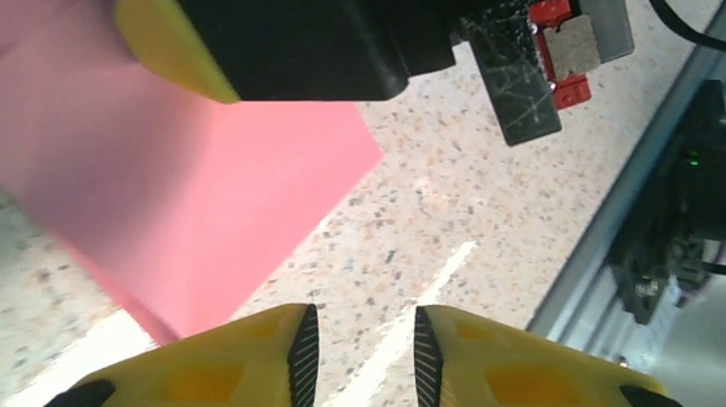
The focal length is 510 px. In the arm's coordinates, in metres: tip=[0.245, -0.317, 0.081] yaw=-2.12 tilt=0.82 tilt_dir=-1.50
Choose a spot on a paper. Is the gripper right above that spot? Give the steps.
Paper: at (201, 182)
Going straight down, the gripper lands at: (208, 254)
Offset right in the picture ≈ -0.002 m
Offset up in the picture ≈ 0.021 m
Picture right, in the arm's axes = (cos(yaw), sin(yaw)) = (cos(-2.12), sin(-2.12)) = (-0.522, -0.853)
Picture up, in the arm's axes = (-sin(yaw), cos(yaw)) = (0.853, -0.522)
Move = offset right × picture right + offset up × picture up = -0.002 × (-0.522, -0.853) + 0.021 × (0.853, -0.522) = (0.019, -0.009) m
New position = tip + move = (0.245, -0.317) + (0.019, -0.009) = (0.264, -0.326) m
Distance to move = √(0.019² + (-0.009)²) = 0.021 m
Lined up (within 0.02 m)? 0.021 ≥ 0.02, so no
